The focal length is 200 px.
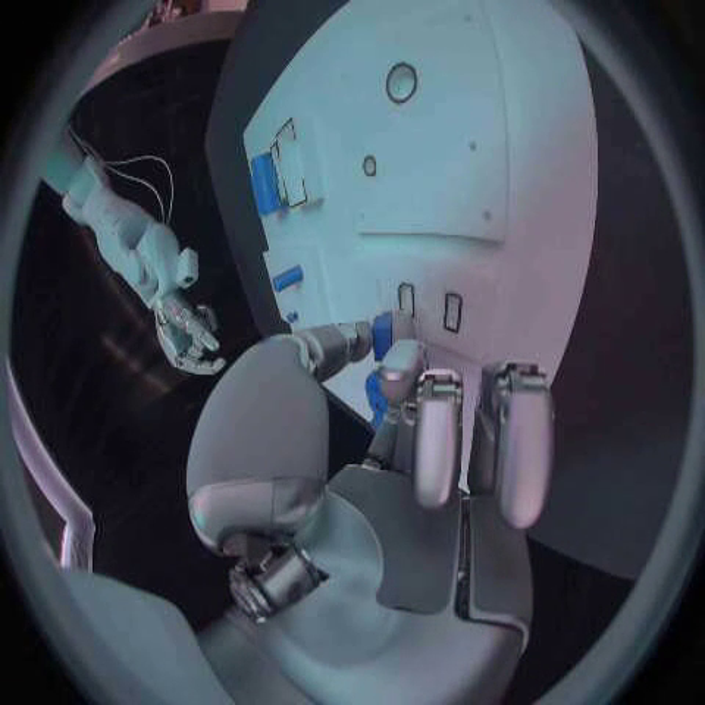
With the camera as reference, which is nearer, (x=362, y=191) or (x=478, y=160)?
(x=478, y=160)

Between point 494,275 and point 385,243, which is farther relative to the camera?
point 385,243

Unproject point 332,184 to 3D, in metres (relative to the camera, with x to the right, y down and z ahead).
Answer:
(-0.020, -0.119, 0.149)

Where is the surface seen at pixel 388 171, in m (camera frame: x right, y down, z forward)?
(0.022, -0.098, 0.109)

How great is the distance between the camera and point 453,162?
82 mm

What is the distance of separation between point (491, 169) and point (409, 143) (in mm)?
51

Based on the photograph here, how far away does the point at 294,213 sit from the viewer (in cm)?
20.2

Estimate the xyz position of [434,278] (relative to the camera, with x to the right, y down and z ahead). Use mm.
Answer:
(53, -42, 124)

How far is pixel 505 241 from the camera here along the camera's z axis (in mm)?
85

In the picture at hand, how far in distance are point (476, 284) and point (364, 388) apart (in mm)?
175

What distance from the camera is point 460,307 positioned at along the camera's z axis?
11.9 centimetres

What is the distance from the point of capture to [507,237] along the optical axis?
8.3 centimetres

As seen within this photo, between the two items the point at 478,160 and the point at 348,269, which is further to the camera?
the point at 348,269

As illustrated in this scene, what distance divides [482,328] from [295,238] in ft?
0.688

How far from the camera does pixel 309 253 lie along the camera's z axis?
21.1cm

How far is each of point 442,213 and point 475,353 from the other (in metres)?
0.077

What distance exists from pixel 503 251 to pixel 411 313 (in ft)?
0.243

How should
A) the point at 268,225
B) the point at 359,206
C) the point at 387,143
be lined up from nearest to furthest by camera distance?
the point at 387,143, the point at 359,206, the point at 268,225

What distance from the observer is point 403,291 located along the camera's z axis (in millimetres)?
144

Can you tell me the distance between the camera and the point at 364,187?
127mm

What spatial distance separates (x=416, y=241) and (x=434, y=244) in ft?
0.042

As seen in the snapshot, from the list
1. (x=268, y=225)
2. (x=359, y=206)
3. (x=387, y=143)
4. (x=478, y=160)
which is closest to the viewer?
(x=478, y=160)

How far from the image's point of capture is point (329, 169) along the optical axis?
14.4 centimetres
